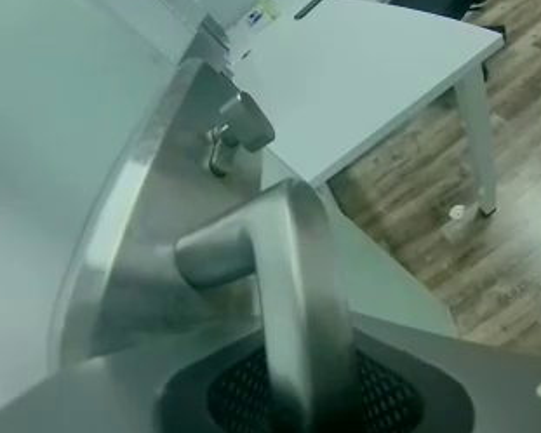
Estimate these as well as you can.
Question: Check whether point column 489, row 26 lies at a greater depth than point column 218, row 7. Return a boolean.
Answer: False

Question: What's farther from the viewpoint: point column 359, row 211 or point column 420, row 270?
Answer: Point column 359, row 211

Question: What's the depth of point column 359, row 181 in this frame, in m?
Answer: 1.317 metres

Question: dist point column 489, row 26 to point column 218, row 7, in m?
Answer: 2.094 metres

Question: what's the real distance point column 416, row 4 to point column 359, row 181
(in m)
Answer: 0.945 metres

